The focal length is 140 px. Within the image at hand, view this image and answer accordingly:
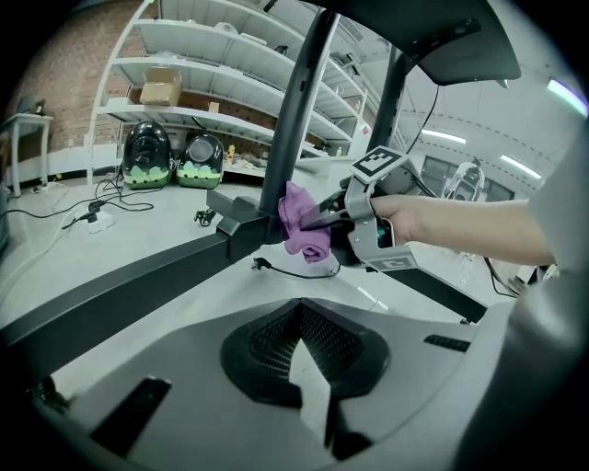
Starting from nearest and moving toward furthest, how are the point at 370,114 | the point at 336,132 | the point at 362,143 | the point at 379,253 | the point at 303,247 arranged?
the point at 379,253 < the point at 303,247 < the point at 336,132 < the point at 362,143 < the point at 370,114

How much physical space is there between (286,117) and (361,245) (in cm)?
22.6

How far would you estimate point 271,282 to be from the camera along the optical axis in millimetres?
283

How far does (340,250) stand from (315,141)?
2614 millimetres

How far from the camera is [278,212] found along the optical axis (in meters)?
0.256

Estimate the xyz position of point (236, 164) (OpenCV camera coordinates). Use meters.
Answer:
(-0.605, -0.701, 1.285)

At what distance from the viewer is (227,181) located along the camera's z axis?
1419 mm

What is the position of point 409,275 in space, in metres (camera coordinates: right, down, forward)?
(0.258, 0.098, 0.255)

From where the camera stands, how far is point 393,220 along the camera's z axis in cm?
14.3

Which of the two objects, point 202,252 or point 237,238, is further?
point 237,238

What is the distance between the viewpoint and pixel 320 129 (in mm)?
1811

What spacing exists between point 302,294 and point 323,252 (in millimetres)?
118

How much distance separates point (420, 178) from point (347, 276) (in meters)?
0.306

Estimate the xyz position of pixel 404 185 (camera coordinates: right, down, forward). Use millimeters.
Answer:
(148, -64, 156)

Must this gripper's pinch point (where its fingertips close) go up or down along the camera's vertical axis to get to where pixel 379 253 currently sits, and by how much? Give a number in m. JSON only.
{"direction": "up", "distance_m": 0.032}

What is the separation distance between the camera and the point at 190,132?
1162mm

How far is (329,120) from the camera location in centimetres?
212.9

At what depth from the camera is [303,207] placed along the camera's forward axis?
0.258 m

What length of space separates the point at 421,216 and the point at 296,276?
264mm

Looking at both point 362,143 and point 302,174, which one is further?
point 362,143

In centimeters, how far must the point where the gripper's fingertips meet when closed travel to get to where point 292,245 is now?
12.4

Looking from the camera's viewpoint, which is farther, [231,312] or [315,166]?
[315,166]

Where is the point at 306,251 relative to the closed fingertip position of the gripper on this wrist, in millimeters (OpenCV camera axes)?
(10, -22, 110)

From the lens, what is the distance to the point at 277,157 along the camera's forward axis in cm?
21.7

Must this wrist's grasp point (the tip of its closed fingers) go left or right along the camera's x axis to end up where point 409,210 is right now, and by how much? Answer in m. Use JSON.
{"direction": "right", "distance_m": 0.122}

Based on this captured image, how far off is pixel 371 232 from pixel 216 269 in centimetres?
20.1

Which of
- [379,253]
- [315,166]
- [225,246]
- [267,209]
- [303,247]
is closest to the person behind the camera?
[379,253]
